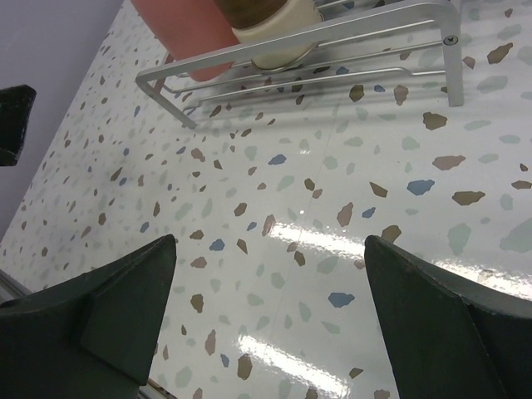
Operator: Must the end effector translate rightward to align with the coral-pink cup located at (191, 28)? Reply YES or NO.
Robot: NO
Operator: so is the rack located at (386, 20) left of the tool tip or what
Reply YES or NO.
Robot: NO
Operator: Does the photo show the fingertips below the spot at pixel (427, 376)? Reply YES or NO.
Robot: NO.
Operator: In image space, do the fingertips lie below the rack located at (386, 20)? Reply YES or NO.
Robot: YES.
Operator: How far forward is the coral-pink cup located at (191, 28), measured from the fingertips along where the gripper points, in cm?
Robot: 23.4 cm from the fingertips.
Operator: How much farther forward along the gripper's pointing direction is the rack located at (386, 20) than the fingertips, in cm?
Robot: Roughly 13.4 cm.
